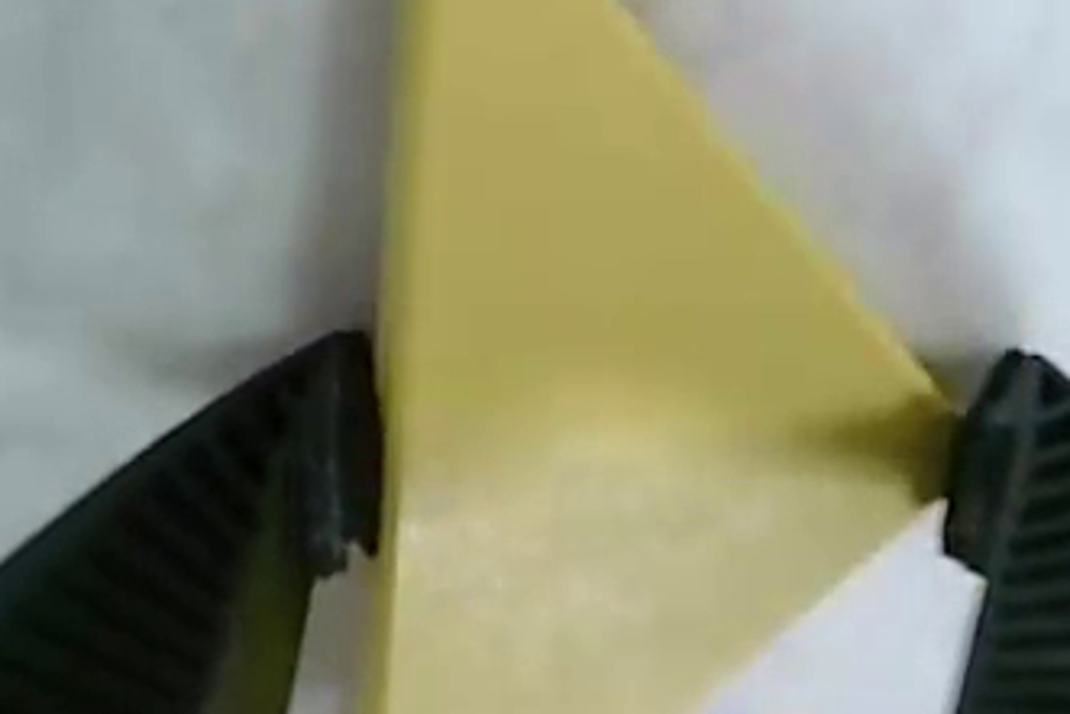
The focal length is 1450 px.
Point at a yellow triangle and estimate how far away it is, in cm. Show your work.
Position in the image: (654, 428)
Endpoints: (383, 373), (941, 404)
Size in pixels = √((941 - 383)² + (404 - 373)²) = 559 px
True size ≈ 4.4 cm
Distance from the camera = focal length × true size / size in pixels = 1450 × 4.4 / 559 = 11.4 cm
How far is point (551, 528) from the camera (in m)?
0.12
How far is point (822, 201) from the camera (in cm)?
11.2
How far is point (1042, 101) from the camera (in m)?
0.11
